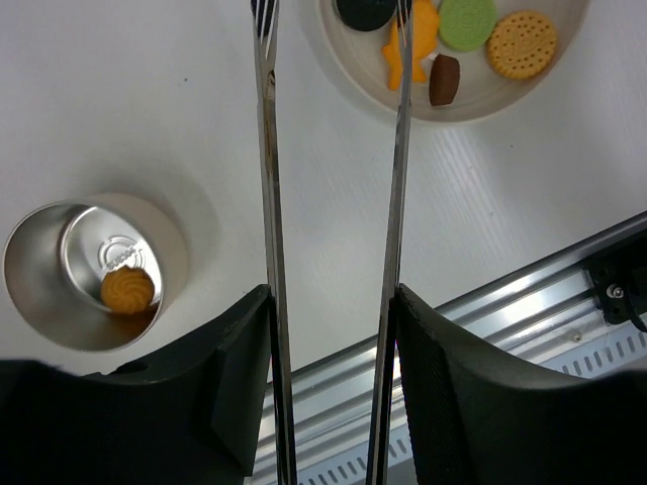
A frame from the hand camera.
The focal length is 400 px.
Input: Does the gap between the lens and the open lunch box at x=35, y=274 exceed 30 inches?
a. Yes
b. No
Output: b
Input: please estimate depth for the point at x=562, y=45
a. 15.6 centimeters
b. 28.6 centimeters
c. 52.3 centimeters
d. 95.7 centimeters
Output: b
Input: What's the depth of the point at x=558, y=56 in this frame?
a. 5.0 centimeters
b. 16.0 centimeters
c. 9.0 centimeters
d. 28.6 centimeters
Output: d
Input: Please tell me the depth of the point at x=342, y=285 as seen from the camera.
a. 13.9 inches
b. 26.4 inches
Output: a
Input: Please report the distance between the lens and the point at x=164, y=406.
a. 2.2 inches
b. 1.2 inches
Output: a
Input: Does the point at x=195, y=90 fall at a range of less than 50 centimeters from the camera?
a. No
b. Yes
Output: b
